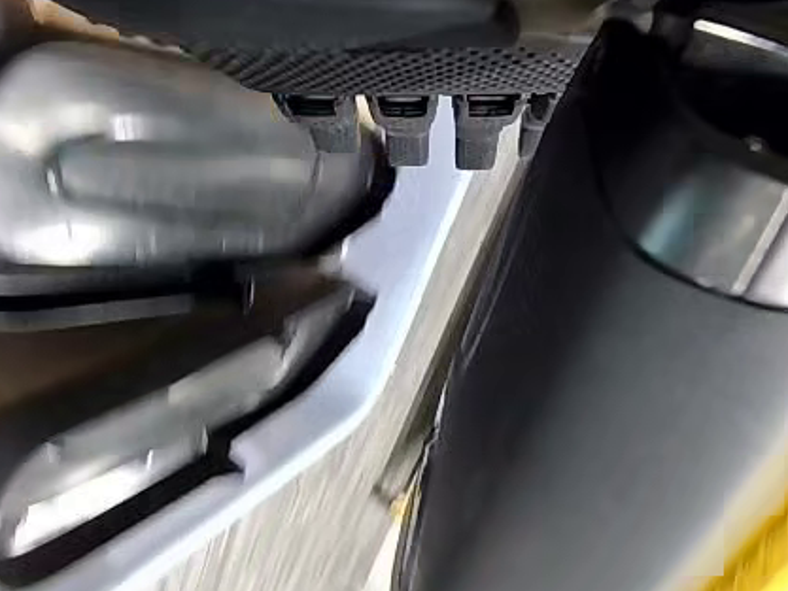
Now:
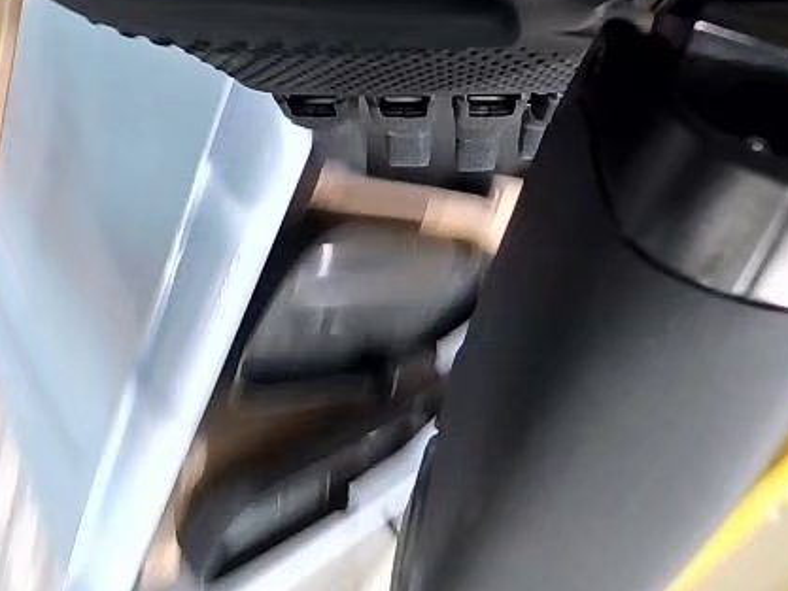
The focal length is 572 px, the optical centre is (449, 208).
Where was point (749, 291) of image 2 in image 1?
on the gripper
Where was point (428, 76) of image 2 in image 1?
on the gripper
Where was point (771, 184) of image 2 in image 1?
on the gripper
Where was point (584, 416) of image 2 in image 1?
on the gripper
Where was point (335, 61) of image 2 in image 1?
on the gripper
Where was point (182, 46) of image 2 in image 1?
on the gripper
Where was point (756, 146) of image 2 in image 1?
on the gripper
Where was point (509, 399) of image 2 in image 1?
on the gripper
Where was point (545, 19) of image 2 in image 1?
on the gripper
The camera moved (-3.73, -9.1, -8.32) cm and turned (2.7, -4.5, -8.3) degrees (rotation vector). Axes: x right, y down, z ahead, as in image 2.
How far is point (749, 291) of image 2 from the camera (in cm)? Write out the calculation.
Same point in image 1: it moves with the camera, so can't triangulate
Estimated depth ~ 5.4 cm
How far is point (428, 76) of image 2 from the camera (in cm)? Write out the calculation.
Same point in image 1: it moves with the camera, so can't triangulate
Estimated depth ~ 8.3 cm
